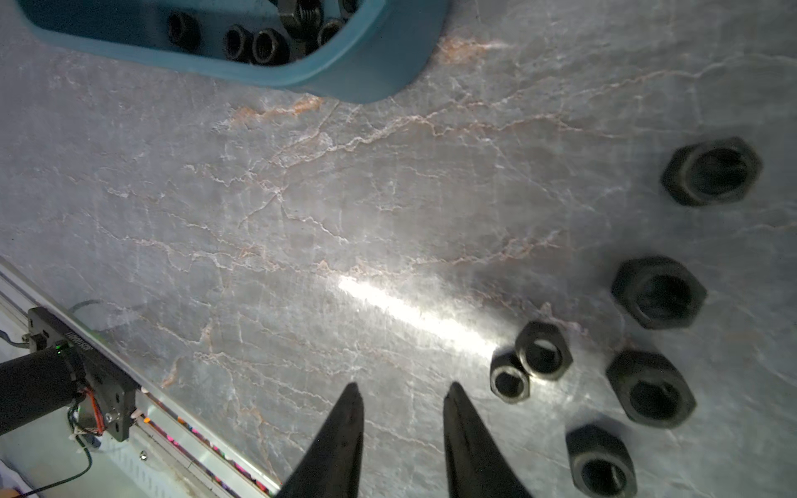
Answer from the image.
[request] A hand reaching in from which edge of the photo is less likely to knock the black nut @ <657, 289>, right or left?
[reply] left
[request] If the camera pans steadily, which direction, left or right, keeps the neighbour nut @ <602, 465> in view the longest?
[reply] right
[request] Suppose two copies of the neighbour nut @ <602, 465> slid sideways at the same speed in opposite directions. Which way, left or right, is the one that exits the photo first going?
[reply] right
